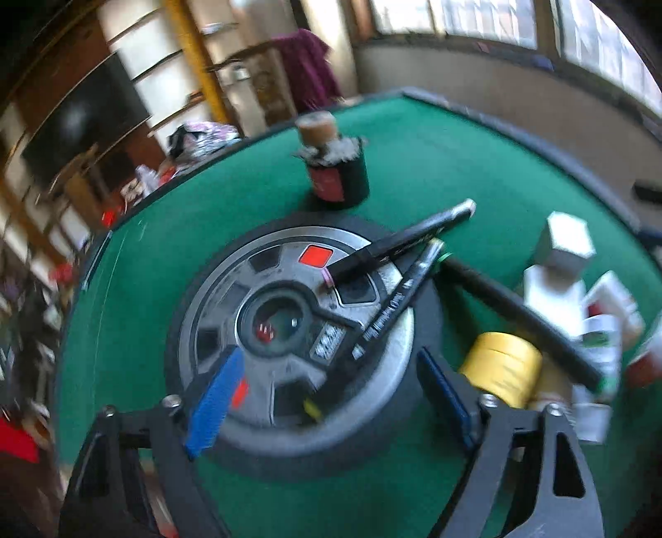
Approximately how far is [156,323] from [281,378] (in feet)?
0.52

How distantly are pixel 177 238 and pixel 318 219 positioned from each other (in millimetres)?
202

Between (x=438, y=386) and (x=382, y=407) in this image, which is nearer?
(x=438, y=386)

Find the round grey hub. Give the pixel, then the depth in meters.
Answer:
[289,331], 0.176 meters

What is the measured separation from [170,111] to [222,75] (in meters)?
0.49

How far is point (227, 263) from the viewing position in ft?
0.77

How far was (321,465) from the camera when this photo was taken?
0.388 ft

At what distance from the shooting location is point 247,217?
0.907ft

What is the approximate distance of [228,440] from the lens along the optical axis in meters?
0.14

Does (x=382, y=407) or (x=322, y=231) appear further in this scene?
(x=322, y=231)

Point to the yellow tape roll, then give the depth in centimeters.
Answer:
(501, 368), 9.4 centimeters

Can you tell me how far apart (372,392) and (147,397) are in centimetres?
19.4

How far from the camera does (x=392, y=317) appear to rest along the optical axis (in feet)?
0.51

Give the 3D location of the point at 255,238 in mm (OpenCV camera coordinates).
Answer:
(-76, -40, 246)

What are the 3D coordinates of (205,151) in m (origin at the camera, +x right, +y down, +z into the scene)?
(-0.805, -0.820, 1.350)

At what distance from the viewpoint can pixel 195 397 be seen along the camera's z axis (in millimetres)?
71

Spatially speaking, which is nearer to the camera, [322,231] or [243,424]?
[243,424]

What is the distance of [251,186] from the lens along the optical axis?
319 millimetres

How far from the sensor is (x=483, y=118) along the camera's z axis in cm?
31.6
